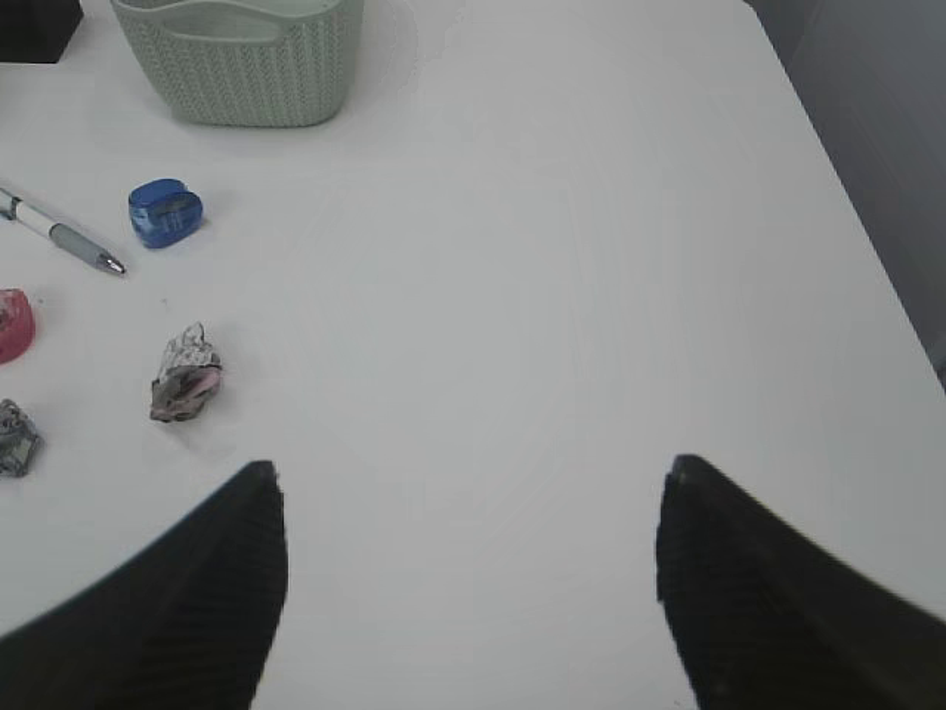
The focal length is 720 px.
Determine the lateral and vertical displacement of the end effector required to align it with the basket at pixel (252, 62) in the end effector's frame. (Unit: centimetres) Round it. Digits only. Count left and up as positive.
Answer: 13, 3
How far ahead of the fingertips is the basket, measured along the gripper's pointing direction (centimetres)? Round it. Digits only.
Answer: 40
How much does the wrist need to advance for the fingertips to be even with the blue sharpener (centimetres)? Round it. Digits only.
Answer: 32
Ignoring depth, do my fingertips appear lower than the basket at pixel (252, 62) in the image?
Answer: yes
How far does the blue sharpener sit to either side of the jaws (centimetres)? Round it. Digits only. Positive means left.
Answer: 17
